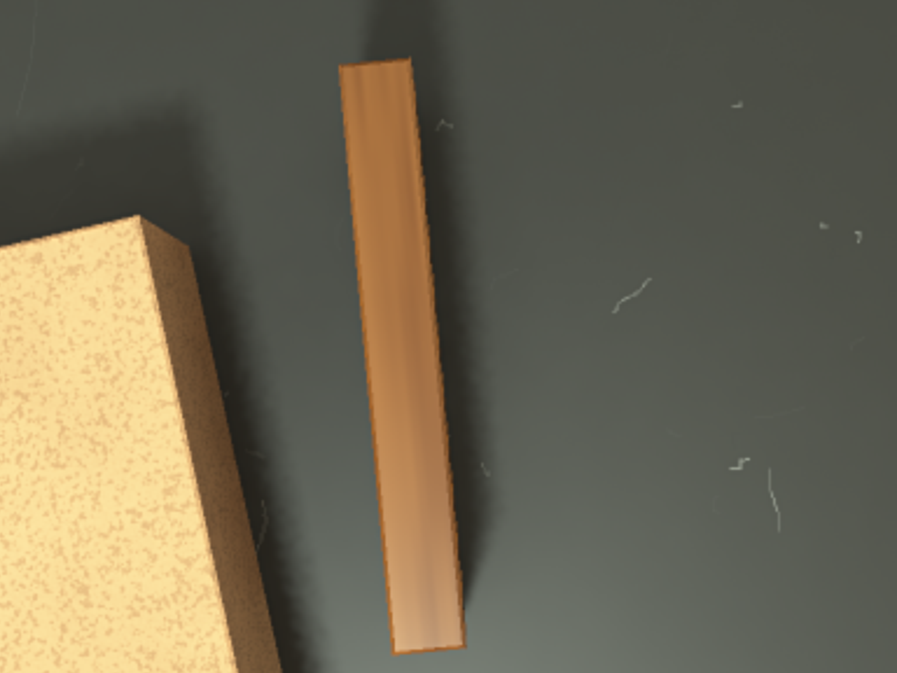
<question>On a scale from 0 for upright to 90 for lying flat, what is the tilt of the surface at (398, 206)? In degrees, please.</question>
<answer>About 90°.</answer>
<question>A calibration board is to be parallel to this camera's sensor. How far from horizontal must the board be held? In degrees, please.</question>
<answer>About 3°.</answer>
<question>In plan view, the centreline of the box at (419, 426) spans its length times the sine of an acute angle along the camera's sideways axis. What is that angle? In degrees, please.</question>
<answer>About 0°.</answer>
